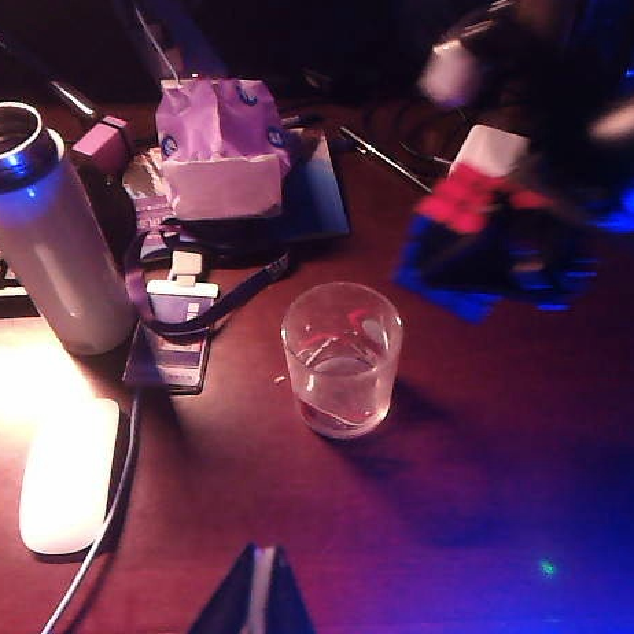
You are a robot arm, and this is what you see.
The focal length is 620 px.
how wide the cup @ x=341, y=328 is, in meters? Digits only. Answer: 0.071
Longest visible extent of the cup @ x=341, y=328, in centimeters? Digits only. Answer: 11.5
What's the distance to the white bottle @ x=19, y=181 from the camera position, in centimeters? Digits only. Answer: 37.3
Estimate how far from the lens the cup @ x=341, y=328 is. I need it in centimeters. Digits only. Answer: 46.1
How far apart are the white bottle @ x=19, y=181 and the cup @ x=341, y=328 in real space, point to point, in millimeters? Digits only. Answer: 232
